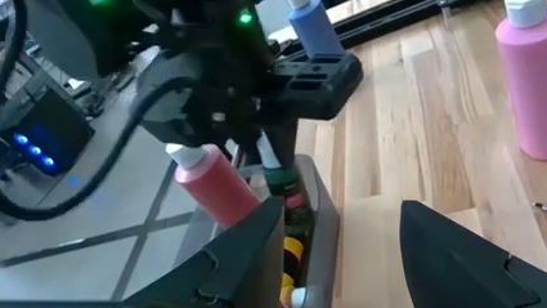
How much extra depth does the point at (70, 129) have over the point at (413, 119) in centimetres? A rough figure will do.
It's 293 cm farther away.
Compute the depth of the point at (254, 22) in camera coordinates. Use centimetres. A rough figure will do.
The camera is 28 cm from the point at (254, 22).
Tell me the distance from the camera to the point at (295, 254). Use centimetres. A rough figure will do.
Roughly 39 cm from the viewpoint.
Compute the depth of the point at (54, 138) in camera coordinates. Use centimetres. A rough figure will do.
The point at (54, 138) sits about 329 cm away.
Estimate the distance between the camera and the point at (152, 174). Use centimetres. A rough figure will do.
I'd say 261 cm.
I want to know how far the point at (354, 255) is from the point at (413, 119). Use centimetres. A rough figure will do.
~19 cm
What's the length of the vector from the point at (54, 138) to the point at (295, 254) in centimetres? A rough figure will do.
Best guess: 336 cm.
